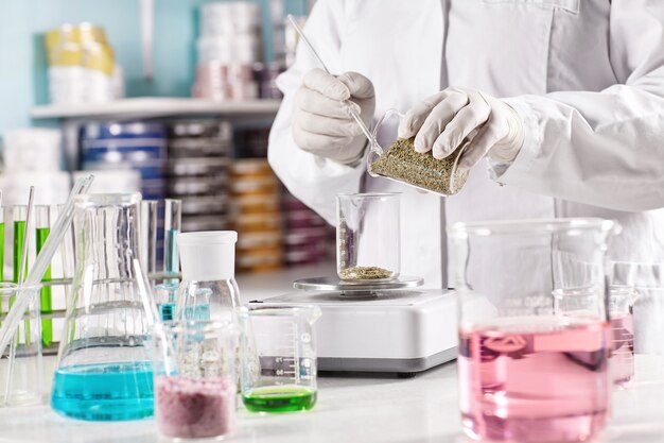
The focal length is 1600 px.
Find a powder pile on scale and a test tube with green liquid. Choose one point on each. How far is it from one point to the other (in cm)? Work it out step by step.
Powder pile on scale: pixel (365, 273), depth ~ 170.1 cm
Test tube with green liquid: pixel (47, 276), depth ~ 173.6 cm
Offset in the image plane ~ 34.5 cm
Depth offset = 173.6 - 170.1 = 3.5 cm
Distance = sqrt(offset in the image plane**2 + depth offset**2) = sqrt(34.5**2 + 3.5**2) = 34.7 cm
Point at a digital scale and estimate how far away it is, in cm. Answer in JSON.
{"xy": [378, 323], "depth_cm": 159.6}
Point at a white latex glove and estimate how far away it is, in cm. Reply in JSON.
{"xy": [464, 124], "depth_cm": 168.9}
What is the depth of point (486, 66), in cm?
208.5
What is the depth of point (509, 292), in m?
1.335
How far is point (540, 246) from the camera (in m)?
1.329
